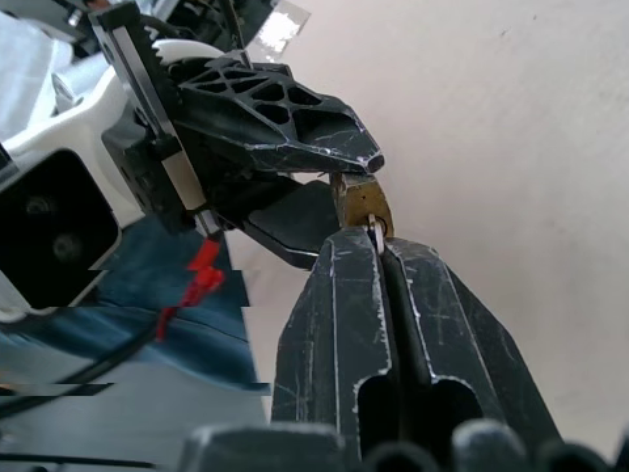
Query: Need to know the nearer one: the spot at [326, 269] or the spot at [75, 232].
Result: the spot at [326, 269]
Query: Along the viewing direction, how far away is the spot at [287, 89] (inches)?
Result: approx. 4.9 in
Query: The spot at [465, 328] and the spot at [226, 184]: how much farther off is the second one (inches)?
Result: approx. 3.8 in
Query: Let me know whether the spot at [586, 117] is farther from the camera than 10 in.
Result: no
